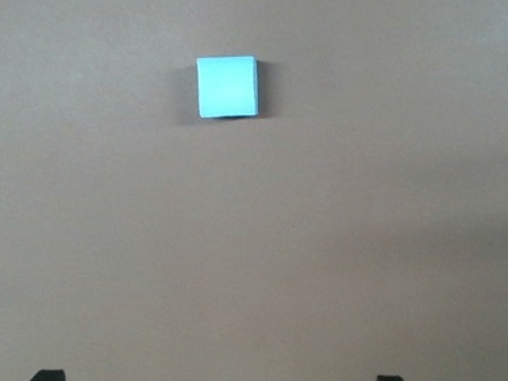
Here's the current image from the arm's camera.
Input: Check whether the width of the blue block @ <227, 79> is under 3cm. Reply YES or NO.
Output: NO
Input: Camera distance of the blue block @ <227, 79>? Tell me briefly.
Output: 54.4cm or so.
